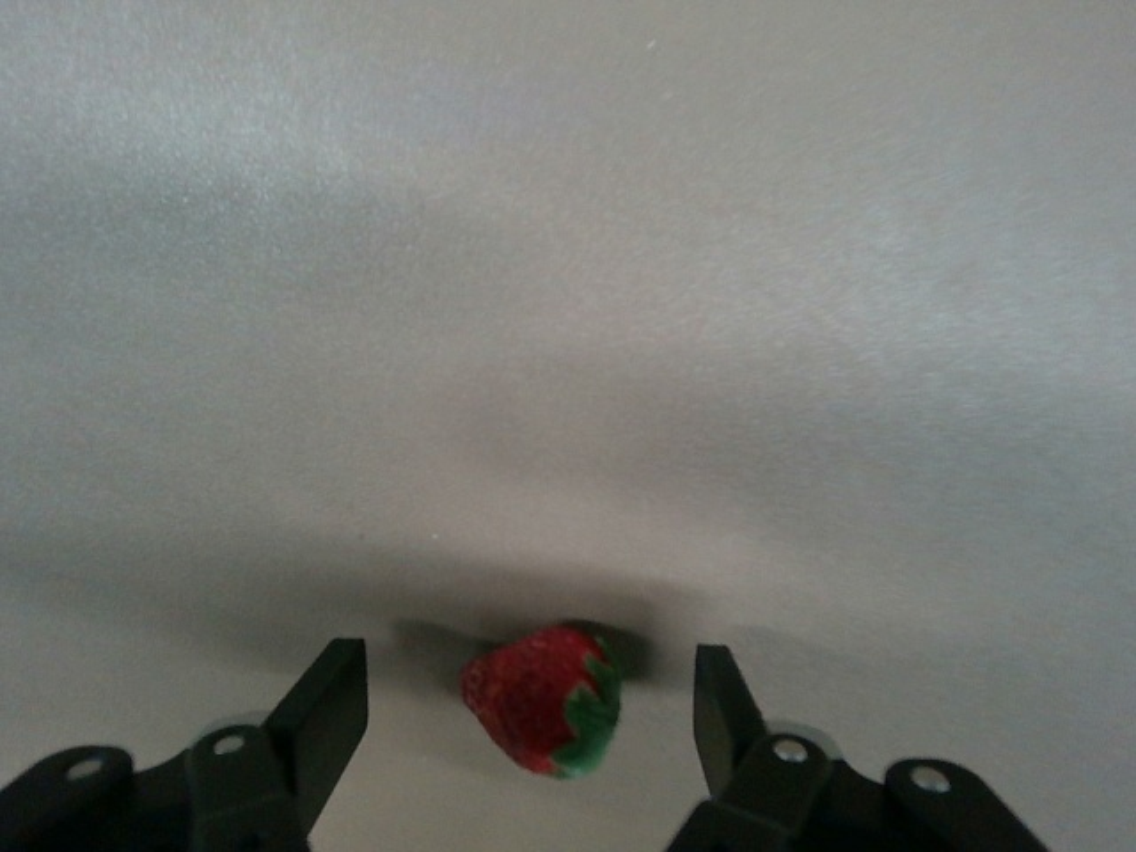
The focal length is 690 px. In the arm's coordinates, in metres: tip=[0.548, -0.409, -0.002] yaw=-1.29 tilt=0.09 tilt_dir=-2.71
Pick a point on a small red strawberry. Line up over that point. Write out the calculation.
Small red strawberry: pixel (542, 693)
Going straight down, the gripper lands at: (530, 693)
Error right in the image ~ 0.004 m
Error up in the image ~ 0.010 m
Image right, in the arm's axes = (cos(yaw), sin(yaw)) = (cos(-1.29), sin(-1.29)) = (0.277, -0.961)
Image up, in the arm's axes = (-sin(yaw), cos(yaw)) = (0.961, 0.277)
Move = error right * image right + error up * image up = 0.004 * (0.277, -0.961) + 0.010 * (0.961, 0.277) = (0.011, -0.001) m
New position = tip + move = (0.548, -0.409) + (0.011, -0.001) = (0.559, -0.410) m
Distance to move = sqrt(0.011**2 + (-0.001)**2) = 0.011 m
Lined up before moving (within 0.02 m)? 0.011 < 0.02, so yes
